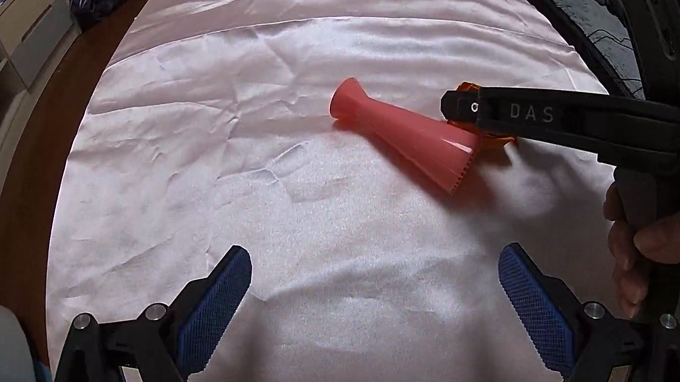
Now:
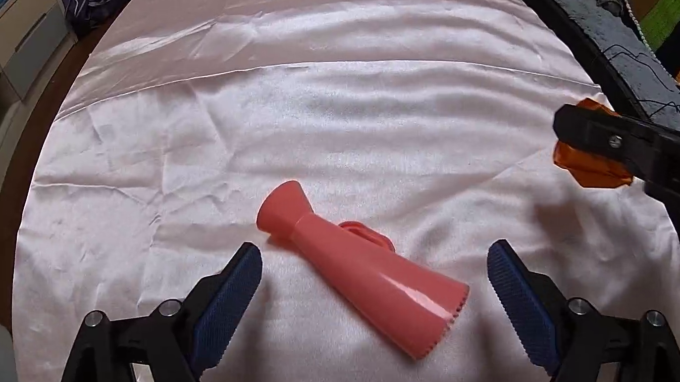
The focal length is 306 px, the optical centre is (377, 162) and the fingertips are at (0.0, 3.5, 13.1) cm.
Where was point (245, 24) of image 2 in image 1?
out of view
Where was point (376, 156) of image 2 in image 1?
[406, 77]
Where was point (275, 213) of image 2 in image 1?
[346, 94]
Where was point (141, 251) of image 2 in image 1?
[220, 143]
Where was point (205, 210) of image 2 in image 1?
[278, 110]
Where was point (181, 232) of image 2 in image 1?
[259, 126]
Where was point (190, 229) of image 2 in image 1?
[267, 123]
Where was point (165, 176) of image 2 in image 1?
[238, 91]
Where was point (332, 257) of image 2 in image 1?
[390, 120]
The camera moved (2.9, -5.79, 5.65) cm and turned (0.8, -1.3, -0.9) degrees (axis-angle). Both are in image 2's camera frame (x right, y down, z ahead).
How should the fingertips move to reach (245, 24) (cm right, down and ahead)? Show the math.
Same point in image 1: out of view, so can't triangulate
Depth: about 22.5 cm
Right of the camera: about -11.3 cm
Down from the camera: about -11.7 cm
Offset = (right, down, depth) - fingertips = (-11.3, -11.7, 22.5) - (0.0, 3.5, 13.1) = (-11.3, -15.2, 9.4) cm
Between the fingers? no
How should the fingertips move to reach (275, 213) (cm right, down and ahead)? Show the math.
Same point in image 1: (346, 94)
Lens distortion: small
Without the rotation = (346, 94) rotated by (-0.8, 1.3, 0.9) degrees = (354, 98)
Parallax in y = 98 - 213 = -115 px
Pixels from centre = 98 - 162 = -64 px
Depth = (focal length * move down - pixels from centre * move ahead) / parallax = (306 * (-5.79) - (-64) * 5.65) / (-115) = (-1771.74 - (-361.6)) / (-115) = -1410.14 / (-115) = 12.3 cm
Right of the camera: about -4.3 cm
Down from the camera: about 2.2 cm
Offset = (right, down, depth) - fingertips = (-4.3, 2.2, 12.3) - (0.0, 3.5, 13.1) = (-4.3, -1.3, -0.8) cm
Between the fingers? maybe
